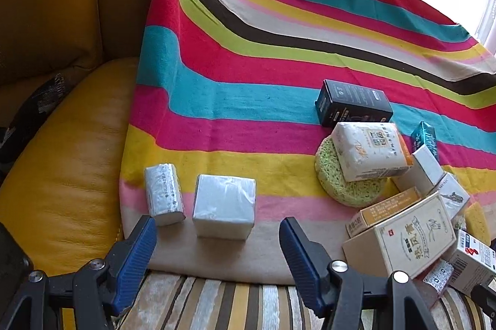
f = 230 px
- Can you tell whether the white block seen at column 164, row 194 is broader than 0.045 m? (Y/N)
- N.
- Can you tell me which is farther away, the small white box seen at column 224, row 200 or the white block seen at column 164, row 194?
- The more distant is the white block.
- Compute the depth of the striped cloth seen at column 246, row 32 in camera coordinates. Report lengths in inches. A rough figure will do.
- Depth: 13 in.
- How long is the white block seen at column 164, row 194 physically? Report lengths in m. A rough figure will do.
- Maybe 0.05 m.
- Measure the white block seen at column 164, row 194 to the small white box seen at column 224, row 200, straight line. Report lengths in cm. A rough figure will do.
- Around 5 cm, point to point.
